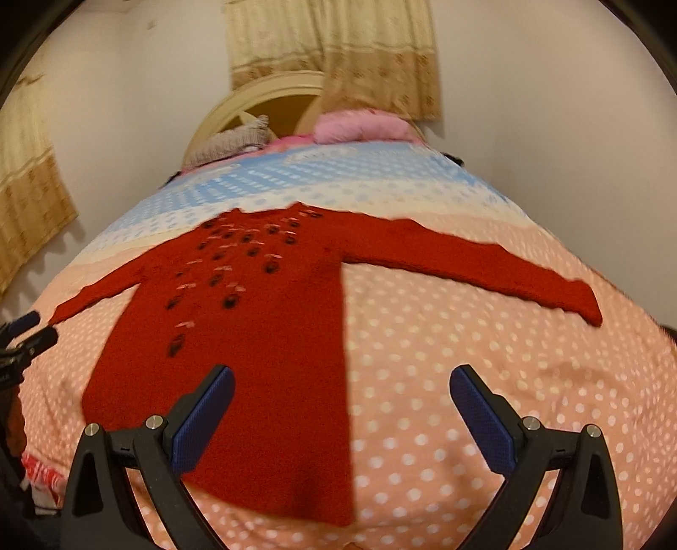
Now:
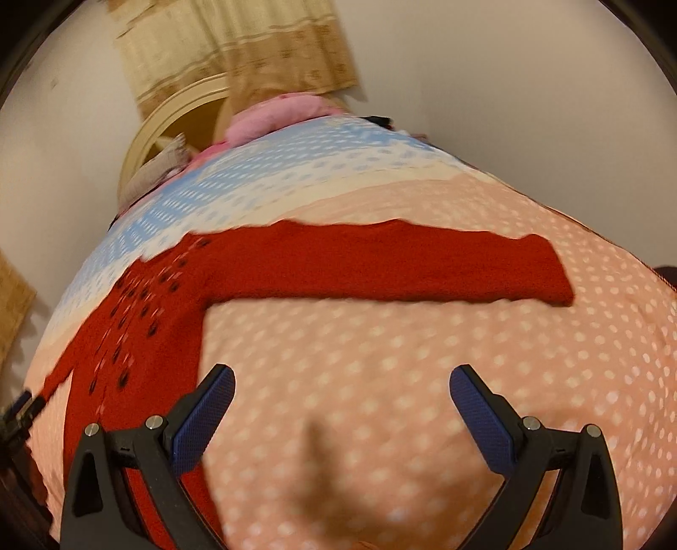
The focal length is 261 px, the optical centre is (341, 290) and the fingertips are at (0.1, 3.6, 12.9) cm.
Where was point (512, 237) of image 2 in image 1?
[566, 277]
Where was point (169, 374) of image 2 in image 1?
[305, 305]
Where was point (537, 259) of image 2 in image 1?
[581, 294]
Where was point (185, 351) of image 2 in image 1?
[326, 290]
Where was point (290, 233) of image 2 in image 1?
[412, 230]
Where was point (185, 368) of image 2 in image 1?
[329, 302]
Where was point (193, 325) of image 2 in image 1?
[331, 272]
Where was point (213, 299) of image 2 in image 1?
[348, 258]
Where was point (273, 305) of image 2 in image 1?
[408, 274]
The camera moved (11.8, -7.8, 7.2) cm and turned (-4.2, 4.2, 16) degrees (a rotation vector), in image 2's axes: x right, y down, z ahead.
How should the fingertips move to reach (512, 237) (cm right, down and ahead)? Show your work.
Same point in image 1: (566, 277)
Lens distortion: too large to triangulate
Estimated depth ≈ 25.4 cm
Right of the camera ≈ 20.2 cm
Down from the camera ≈ -6.2 cm
Offset = (right, down, depth) − fingertips = (20.2, -6.2, 25.4) − (0.1, 3.6, 12.9) = (20.1, -9.8, 12.5) cm
Between the fingers? no
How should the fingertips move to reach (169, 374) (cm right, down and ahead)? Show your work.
Same point in image 1: (305, 305)
Lens distortion: too large to triangulate
Estimated depth ≈ 21.3 cm
Right of the camera ≈ -17.6 cm
Down from the camera ≈ 8.5 cm
Offset = (right, down, depth) − fingertips = (-17.6, 8.5, 21.3) − (0.1, 3.6, 12.9) = (-17.7, 4.9, 8.4) cm
Between the fingers? no
